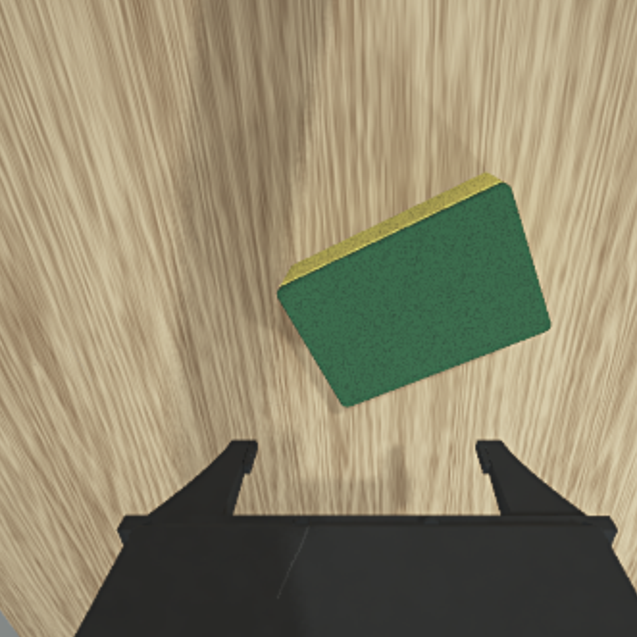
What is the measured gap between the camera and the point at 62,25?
23.1cm

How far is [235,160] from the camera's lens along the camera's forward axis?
242 mm

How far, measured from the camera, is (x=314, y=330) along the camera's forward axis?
0.745 feet

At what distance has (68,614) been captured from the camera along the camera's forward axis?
415 mm

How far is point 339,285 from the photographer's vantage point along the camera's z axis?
0.22 m

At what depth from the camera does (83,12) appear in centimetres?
22.8

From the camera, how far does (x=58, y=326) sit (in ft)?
0.96

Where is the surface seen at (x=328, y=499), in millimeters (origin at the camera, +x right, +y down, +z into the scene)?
(10, 137, 324)

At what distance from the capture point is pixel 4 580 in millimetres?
402
